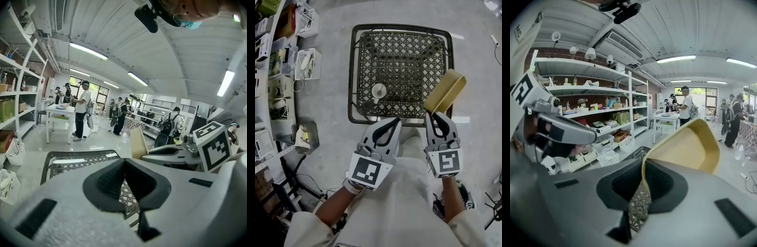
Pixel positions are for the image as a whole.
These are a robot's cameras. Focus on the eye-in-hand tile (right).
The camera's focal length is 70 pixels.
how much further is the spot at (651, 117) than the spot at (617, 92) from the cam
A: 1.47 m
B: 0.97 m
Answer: A
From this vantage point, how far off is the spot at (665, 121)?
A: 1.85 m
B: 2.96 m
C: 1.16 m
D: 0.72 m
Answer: A
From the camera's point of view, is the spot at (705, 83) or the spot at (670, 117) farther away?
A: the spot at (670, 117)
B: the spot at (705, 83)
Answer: B
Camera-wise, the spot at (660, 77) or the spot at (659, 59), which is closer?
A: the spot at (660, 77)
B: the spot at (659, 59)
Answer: B
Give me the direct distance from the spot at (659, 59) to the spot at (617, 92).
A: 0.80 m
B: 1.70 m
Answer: B
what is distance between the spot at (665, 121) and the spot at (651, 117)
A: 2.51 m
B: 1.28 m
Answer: B
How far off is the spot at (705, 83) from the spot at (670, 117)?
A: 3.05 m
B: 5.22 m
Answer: B
